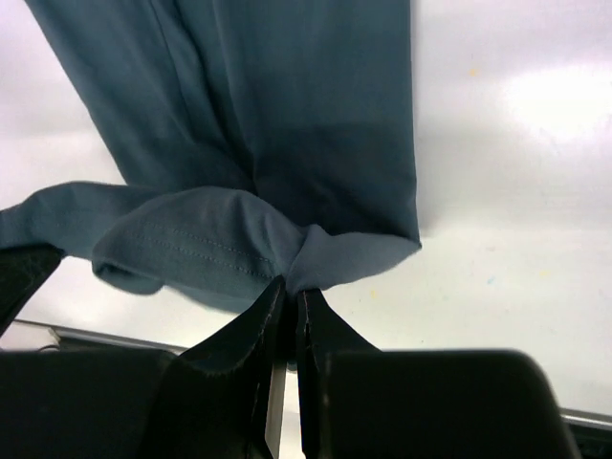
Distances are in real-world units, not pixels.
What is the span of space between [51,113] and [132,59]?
116mm

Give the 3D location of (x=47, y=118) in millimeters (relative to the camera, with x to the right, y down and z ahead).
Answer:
(-217, -95, 311)

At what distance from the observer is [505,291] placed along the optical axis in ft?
0.896

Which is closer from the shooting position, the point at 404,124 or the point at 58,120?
the point at 404,124

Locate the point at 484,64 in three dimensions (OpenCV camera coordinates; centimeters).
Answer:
(9.1, -8.7, 19.4)

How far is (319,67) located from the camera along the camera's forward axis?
0.692 feet

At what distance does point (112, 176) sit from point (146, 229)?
0.179m

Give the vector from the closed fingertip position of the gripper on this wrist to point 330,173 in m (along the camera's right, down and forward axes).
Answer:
(0.020, -0.057, 0.095)

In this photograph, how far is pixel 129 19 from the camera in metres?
0.227

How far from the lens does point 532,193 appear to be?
0.738 feet

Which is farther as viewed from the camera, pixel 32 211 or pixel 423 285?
pixel 423 285

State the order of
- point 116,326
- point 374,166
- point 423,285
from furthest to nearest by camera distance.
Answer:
point 116,326 → point 423,285 → point 374,166

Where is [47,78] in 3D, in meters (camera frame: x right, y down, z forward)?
(-0.200, -0.118, 0.287)

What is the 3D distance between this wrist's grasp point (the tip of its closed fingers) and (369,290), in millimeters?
176

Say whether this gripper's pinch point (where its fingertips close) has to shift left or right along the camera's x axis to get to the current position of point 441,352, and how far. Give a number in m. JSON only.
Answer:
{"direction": "right", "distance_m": 0.017}

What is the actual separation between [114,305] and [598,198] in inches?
19.22

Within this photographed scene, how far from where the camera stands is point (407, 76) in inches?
7.96

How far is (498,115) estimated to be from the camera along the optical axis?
0.675ft

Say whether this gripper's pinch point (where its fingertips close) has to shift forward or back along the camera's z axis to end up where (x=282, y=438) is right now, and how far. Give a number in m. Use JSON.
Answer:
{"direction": "back", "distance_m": 0.066}

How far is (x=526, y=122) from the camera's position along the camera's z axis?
0.204 metres

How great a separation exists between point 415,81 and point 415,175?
0.055 meters

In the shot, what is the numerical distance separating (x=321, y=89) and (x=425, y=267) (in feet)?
0.490

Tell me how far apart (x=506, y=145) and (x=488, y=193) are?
0.105ft

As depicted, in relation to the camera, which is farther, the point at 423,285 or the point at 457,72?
the point at 423,285

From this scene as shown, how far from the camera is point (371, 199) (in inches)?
9.64

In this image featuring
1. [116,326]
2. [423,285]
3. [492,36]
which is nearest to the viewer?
[492,36]

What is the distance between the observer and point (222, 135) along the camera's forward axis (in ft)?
0.837
